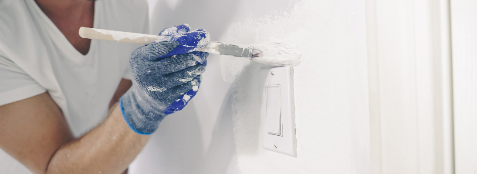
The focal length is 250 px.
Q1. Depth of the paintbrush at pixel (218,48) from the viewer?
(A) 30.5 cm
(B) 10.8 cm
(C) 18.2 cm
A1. (A)

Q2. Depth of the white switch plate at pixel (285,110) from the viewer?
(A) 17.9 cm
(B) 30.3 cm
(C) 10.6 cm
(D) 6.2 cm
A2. (B)

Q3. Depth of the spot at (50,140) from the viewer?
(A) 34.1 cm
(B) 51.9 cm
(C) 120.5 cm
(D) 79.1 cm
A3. (B)

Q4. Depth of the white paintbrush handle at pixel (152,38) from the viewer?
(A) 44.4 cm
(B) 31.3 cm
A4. (B)

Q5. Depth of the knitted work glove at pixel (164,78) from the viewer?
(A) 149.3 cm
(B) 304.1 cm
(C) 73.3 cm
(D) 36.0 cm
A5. (D)

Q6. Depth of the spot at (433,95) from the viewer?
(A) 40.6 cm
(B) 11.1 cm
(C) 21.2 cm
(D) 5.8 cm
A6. (C)

